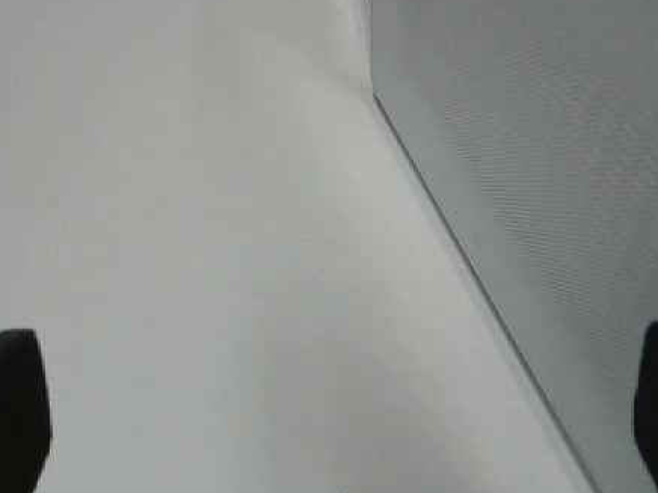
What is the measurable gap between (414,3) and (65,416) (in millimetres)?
286

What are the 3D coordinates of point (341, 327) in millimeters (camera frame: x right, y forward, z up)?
(7, 416, -45)

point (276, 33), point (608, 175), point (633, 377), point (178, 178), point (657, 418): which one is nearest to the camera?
point (657, 418)

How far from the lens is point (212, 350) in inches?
16.23

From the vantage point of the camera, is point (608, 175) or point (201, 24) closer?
point (608, 175)

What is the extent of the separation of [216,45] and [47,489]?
1.127 feet

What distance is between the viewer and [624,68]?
241 millimetres

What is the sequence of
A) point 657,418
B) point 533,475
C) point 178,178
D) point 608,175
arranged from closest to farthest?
point 657,418
point 608,175
point 533,475
point 178,178

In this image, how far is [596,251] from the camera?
0.966 feet

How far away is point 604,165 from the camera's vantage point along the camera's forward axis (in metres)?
0.270

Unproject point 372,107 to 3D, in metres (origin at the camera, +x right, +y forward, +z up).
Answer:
(0.031, 0.524, 0.099)

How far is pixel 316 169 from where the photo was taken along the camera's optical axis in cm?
49.1

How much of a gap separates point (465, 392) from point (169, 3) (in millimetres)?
410

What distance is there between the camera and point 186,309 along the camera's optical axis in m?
0.429

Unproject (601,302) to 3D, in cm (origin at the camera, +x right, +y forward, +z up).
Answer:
(11.0, 30.3, -2.2)

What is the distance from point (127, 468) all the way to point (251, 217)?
0.163 m

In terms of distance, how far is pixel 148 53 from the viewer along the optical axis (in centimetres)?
57.3

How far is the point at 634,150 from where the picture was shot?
0.819 ft

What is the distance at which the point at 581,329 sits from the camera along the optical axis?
32.8 centimetres

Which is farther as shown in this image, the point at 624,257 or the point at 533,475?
the point at 533,475

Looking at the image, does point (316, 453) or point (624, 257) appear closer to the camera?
point (624, 257)

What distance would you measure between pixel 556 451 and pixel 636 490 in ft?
0.148

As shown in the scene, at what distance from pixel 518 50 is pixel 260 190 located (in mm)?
221
